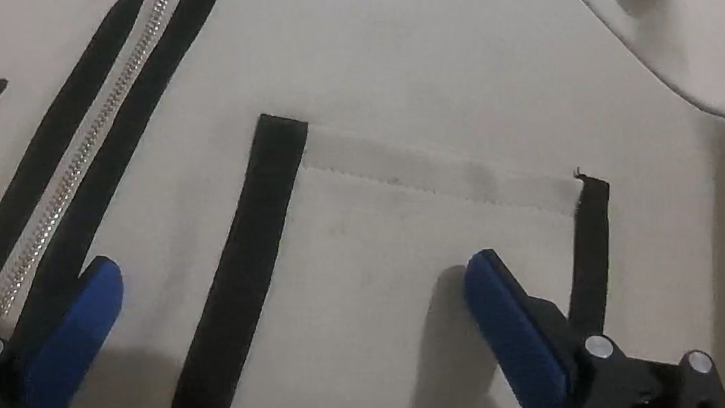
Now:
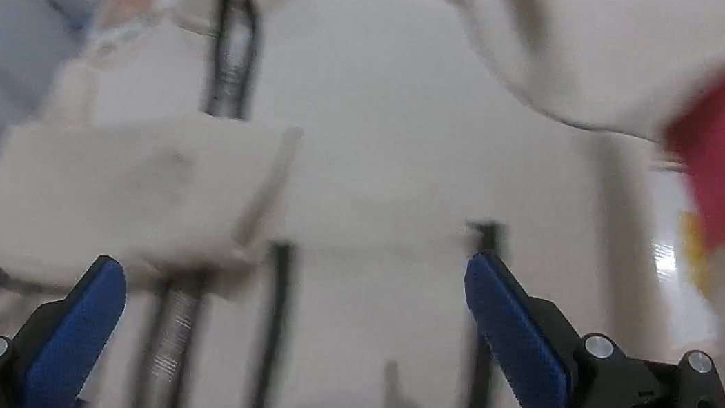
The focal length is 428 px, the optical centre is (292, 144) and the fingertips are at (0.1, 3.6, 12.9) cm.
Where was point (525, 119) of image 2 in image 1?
[627, 72]
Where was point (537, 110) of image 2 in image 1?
[643, 66]
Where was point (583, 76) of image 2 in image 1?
[702, 53]
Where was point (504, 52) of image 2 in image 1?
out of view
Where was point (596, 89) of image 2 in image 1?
[715, 71]
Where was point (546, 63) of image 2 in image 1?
[660, 24]
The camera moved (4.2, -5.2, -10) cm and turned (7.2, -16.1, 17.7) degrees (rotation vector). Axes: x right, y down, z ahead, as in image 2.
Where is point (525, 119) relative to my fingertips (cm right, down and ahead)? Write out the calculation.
Match in image 1: (627, 72)
Lens distortion: too large to triangulate
Estimated depth ≈ 20.5 cm
Right of the camera ≈ 12.5 cm
Down from the camera ≈ -1.3 cm
Offset = (right, down, depth) − fingertips = (12.5, -1.3, 20.5) − (0.1, 3.6, 12.9) = (12.4, -4.9, 7.6) cm
If I closed now, would that point be between the fingertips? no
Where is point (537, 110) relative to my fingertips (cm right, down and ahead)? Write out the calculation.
Match in image 1: (643, 66)
Lens distortion: too large to triangulate
Estimated depth ≈ 19.9 cm
Right of the camera ≈ 12.9 cm
Down from the camera ≈ -1.8 cm
Offset = (right, down, depth) − fingertips = (12.9, -1.8, 19.9) − (0.1, 3.6, 12.9) = (12.8, -5.4, 7.0) cm
If I closed now, would that point be between the fingertips? no
